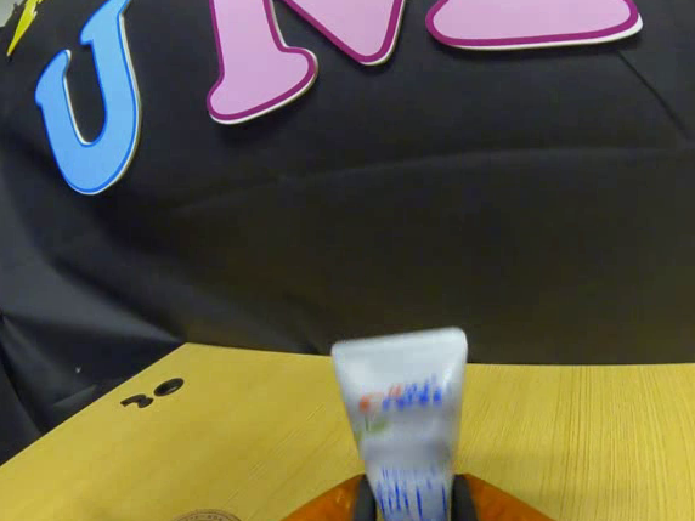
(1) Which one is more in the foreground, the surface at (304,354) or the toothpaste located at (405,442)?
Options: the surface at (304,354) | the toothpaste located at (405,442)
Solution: the toothpaste located at (405,442)
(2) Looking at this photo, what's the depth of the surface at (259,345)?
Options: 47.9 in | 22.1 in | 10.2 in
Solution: 22.1 in
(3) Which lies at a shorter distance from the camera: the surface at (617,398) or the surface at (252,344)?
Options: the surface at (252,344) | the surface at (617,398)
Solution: the surface at (617,398)
